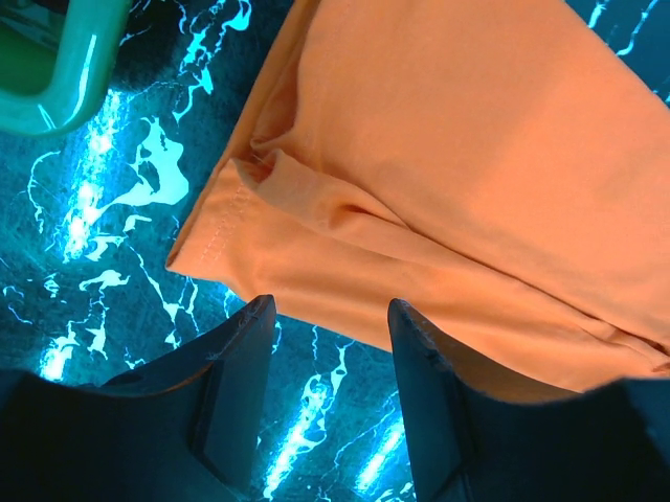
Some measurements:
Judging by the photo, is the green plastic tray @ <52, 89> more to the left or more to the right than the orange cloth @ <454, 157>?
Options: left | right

left

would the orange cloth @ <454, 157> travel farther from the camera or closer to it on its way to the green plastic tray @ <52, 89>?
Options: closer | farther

closer

